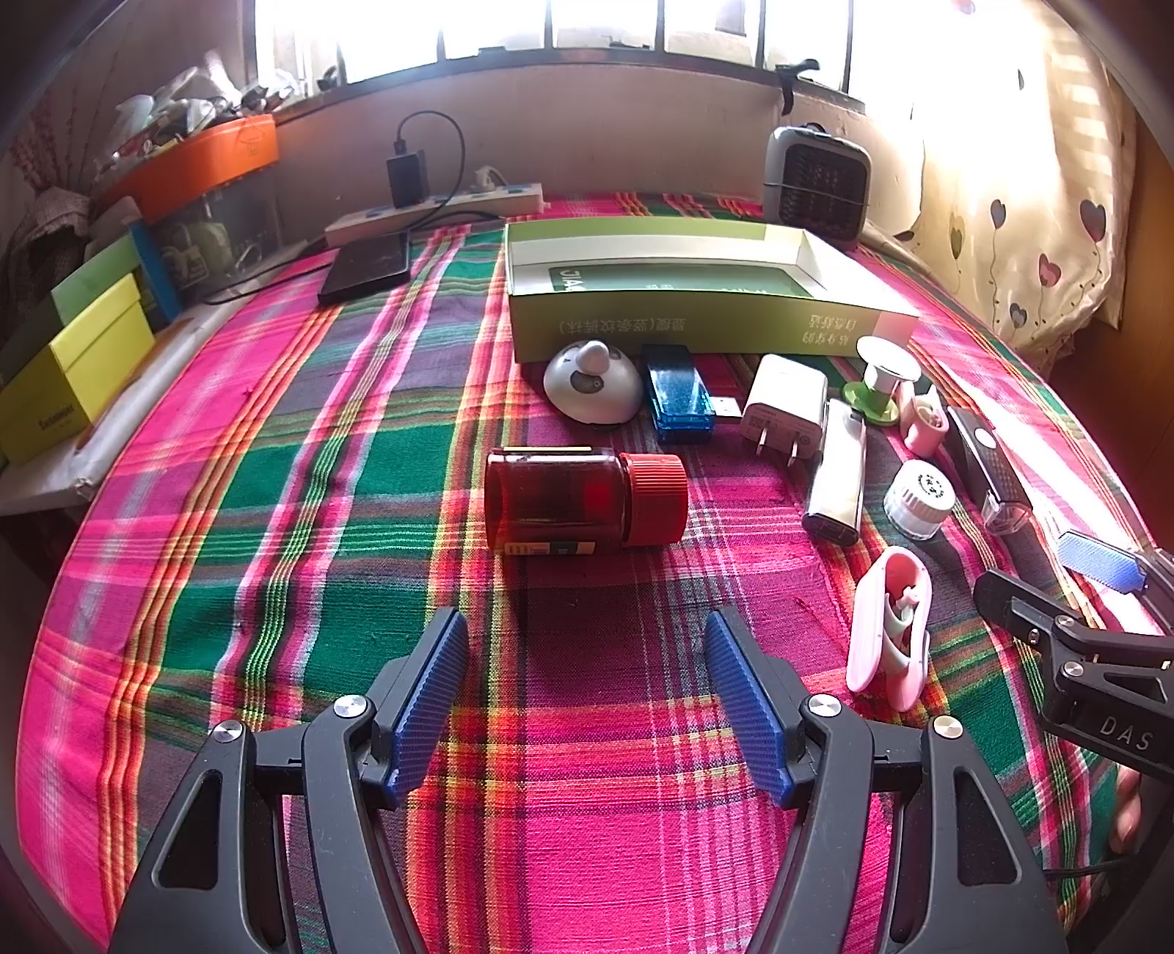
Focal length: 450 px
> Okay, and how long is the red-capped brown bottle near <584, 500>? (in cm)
5.5 centimeters.
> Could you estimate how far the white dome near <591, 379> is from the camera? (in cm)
16.9 centimeters.
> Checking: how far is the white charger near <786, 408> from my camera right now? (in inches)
6.2 inches.
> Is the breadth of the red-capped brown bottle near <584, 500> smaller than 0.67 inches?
No.
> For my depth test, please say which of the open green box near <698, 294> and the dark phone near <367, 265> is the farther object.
The dark phone.
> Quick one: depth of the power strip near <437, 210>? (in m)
0.394 meters.
